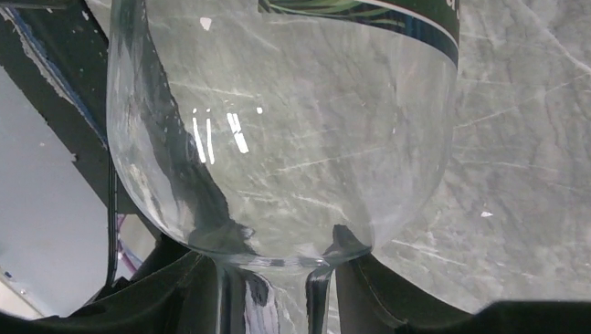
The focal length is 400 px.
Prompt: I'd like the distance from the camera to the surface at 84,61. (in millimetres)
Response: 287 mm

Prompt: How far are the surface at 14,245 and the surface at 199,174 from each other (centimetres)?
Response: 61.0 cm

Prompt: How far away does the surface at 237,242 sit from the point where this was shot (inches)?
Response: 3.6 in

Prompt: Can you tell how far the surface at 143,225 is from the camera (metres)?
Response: 0.397 m

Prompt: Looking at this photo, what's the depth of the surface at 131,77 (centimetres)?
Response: 8.7 cm

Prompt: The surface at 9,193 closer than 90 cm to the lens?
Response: Yes

